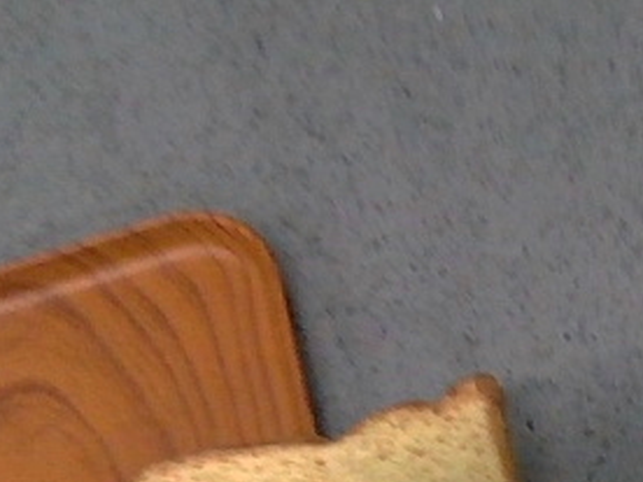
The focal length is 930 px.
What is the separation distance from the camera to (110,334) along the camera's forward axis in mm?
302

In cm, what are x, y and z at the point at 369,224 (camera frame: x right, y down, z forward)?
(1.6, -0.5, 30.6)

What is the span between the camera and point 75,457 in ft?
0.920

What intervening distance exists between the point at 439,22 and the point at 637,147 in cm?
8.9

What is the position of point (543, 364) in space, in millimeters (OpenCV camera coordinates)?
(65, 36, 267)

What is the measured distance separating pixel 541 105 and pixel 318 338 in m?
0.110

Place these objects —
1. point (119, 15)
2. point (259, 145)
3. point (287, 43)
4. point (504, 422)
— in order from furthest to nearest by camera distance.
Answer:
point (119, 15) > point (287, 43) > point (259, 145) > point (504, 422)

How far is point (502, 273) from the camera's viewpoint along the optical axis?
286 mm

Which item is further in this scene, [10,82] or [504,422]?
[10,82]

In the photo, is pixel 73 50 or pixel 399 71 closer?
pixel 399 71

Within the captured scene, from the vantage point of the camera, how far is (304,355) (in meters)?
0.286

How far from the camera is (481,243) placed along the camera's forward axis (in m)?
0.293

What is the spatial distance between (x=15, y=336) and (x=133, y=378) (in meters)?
0.047

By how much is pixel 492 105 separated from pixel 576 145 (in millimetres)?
33

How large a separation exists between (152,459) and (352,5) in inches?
7.29

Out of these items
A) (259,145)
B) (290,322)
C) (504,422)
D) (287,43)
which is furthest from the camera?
(287,43)

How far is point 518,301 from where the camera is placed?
10.99 inches

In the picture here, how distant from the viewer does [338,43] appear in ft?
1.154

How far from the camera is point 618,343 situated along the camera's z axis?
26.5cm

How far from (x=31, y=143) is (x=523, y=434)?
213mm

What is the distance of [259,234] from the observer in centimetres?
31.3

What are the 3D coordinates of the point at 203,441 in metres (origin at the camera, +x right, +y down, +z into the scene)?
(-0.035, 0.060, 0.275)
